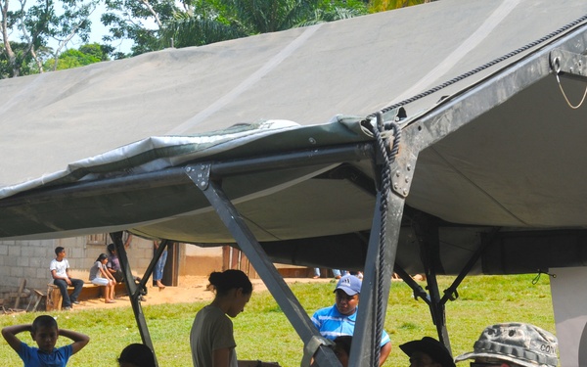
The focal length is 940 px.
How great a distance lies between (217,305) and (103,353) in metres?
6.79

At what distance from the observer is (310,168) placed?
3.41 meters

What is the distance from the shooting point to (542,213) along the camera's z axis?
5363 mm

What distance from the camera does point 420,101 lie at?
327 centimetres

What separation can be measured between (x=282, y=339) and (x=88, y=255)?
326 inches

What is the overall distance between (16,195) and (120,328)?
34.0ft

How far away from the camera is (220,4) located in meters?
30.1

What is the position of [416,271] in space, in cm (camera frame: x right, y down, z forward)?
(88, 63, 675)

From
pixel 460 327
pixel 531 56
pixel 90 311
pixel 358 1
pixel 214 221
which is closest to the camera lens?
pixel 531 56

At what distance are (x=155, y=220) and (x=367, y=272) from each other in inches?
56.0

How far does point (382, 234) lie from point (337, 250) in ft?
11.9

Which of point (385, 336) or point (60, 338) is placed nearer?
point (385, 336)

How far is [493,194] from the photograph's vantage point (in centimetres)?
506

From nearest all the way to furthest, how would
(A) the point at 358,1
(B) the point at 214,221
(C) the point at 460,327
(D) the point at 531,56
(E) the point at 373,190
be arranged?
(D) the point at 531,56
(E) the point at 373,190
(B) the point at 214,221
(C) the point at 460,327
(A) the point at 358,1

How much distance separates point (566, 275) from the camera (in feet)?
18.9

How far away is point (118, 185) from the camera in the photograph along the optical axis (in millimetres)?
3633

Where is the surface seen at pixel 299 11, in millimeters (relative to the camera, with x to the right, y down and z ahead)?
(188, -5103, 27984)

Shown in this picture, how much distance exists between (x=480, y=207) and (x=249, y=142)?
2477mm

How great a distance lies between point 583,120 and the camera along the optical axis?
4211mm

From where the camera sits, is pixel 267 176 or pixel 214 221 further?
pixel 214 221

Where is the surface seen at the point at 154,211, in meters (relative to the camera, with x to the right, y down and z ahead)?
(-0.58, 0.12, 3.94)

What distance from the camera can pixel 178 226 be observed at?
20.2ft

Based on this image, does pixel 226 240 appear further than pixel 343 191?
Yes
